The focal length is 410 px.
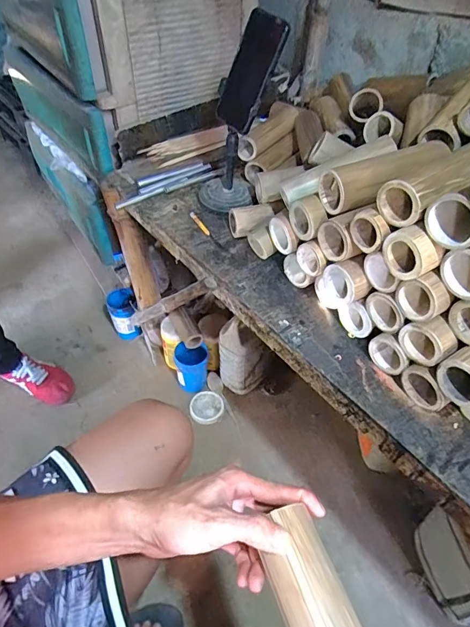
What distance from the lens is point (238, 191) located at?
779mm

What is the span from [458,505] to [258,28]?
711 millimetres

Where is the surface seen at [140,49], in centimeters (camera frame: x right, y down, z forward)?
(-18.6, -52.1, 80.2)

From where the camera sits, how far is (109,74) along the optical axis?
78.4 cm

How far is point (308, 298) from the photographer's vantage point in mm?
632

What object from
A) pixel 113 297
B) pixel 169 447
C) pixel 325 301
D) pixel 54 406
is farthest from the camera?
pixel 113 297

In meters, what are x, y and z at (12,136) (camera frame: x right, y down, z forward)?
(-1.223, -0.975, 2.240)

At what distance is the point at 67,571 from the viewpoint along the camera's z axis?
41.7 centimetres

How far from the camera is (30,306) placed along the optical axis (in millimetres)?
1372

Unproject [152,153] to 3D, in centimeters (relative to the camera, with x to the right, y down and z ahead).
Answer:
(-18.4, -35.7, 90.9)

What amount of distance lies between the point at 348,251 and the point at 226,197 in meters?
0.34

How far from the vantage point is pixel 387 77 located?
0.97 m

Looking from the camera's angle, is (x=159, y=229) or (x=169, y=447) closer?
(x=169, y=447)

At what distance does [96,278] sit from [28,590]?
1169mm

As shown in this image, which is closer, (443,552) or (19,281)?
(443,552)

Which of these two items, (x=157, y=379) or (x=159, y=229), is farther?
(x=157, y=379)

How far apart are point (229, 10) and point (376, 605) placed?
1.23 m

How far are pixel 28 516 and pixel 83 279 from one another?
1221 mm

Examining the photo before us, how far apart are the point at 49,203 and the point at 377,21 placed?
1.44m

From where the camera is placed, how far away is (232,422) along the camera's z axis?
108.0cm

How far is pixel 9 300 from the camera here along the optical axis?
138.8 cm

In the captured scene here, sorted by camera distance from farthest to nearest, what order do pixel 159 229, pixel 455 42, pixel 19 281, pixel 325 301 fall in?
pixel 19 281
pixel 455 42
pixel 159 229
pixel 325 301

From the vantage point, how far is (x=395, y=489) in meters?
0.94
